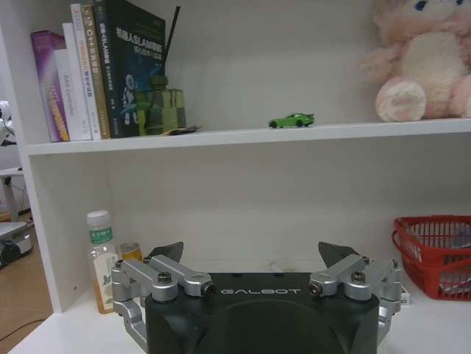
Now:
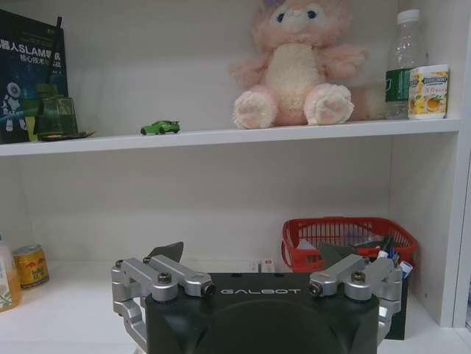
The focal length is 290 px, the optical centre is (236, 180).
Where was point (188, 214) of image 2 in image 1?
[285, 213]
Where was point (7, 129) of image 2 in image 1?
[126, 122]
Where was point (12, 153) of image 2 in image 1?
[144, 146]
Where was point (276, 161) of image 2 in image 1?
[384, 157]
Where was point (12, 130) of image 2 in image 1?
[128, 123]
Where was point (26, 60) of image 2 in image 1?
[137, 52]
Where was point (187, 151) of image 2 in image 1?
[289, 147]
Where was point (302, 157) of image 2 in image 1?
[412, 153]
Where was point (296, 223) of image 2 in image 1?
[403, 221]
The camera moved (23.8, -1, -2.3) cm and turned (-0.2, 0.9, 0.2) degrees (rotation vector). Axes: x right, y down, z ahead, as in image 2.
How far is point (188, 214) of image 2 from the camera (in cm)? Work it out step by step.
In image 1: (285, 213)
Lens distortion: small
Corrected for the turn = (285, 213) rotated by (0.2, -0.9, -0.2) degrees = (280, 212)
Parallax in x = 280 − 188 = 92 px
Pixels from centre = 280 − 236 = 44 px
Depth = (focal length × move right − pixels from centre × move ahead) ÷ parallax = (290 × 23.8 − 44 × (-2.3)) ÷ 92 = (6902 − (-101.2)) ÷ 92 = 7003.2 ÷ 92 = 76.1 cm
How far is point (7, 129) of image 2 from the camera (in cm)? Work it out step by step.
In image 1: (126, 122)
Lens distortion: small
Corrected for the turn = (126, 122) rotated by (0.2, -0.9, -0.2) degrees = (120, 121)
Parallax in x = 120 − 7 = 113 px
Pixels from centre = 120 − 236 = -116 px
Depth = (focal length × move right − pixels from centre × move ahead) ÷ parallax = (290 × 23.8 − (-116) × (-2.3)) ÷ 113 = (6902 − 266.8) ÷ 113 = 6635.2 ÷ 113 = 58.7 cm
